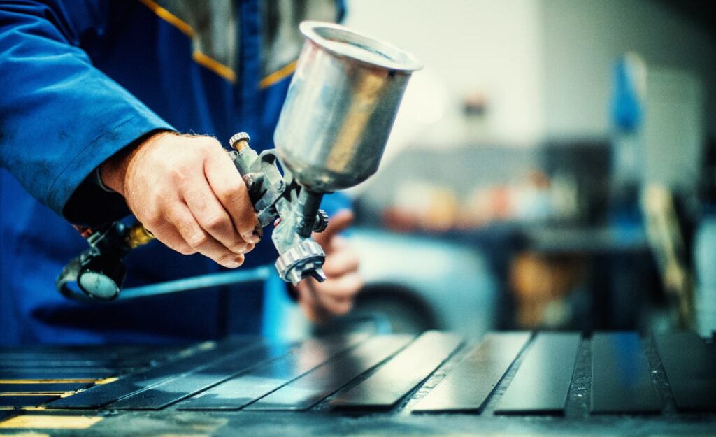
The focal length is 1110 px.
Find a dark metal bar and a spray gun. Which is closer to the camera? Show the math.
Dark metal bar: at (145, 377), depth: about 93.8 cm
Spray gun: at (303, 150), depth: about 77.6 cm
Compare the depths: 77.6 < 93.8
Closer: spray gun
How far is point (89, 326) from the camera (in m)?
1.18
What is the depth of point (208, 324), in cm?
123.6
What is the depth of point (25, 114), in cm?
90.0
